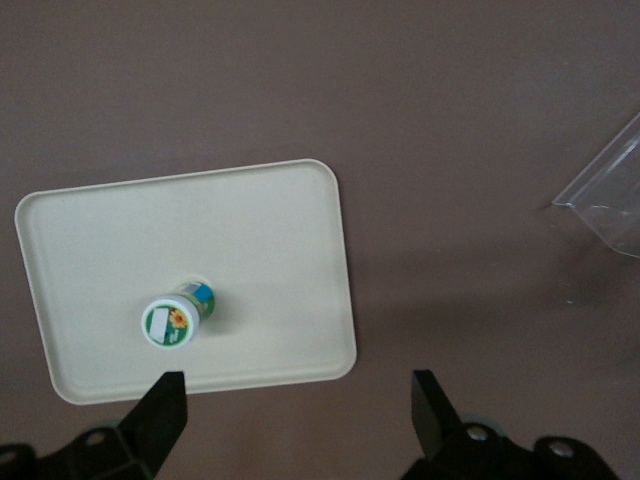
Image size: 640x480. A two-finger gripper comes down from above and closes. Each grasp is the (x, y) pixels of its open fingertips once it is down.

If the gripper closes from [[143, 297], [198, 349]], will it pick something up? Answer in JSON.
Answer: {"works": true}

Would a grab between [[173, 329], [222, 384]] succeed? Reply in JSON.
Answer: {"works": false, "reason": "finger_hits_object"}

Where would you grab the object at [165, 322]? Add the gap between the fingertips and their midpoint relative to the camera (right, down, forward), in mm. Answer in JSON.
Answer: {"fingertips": [[154, 289], [202, 341]], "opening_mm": 76, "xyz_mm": [-158, 81, 415]}

